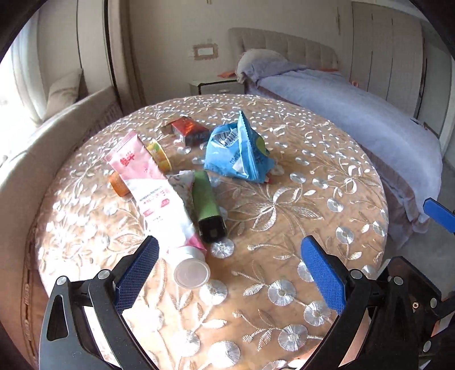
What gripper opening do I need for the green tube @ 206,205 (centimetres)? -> 2.6
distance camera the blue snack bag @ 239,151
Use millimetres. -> 199
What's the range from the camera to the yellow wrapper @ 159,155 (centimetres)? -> 22.2
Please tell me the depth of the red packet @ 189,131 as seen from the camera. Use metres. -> 0.289
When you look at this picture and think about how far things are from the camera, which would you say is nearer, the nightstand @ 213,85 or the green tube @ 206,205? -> green tube
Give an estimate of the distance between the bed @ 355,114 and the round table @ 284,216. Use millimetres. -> 899
